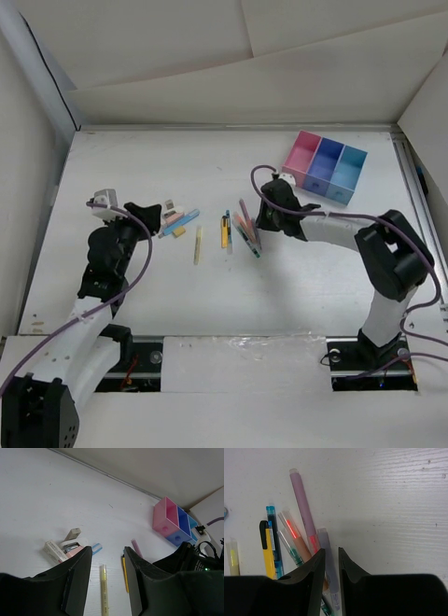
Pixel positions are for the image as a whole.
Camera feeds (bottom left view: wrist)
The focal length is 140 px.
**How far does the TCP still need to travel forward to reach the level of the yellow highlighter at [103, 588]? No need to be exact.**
0.02 meters

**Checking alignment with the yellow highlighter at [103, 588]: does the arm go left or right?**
Left

